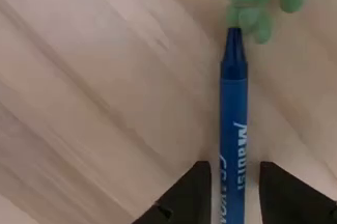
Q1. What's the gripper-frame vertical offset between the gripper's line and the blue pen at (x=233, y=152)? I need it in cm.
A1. 1.2 up

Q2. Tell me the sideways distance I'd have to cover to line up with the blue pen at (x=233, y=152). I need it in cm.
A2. 0.3 to the left

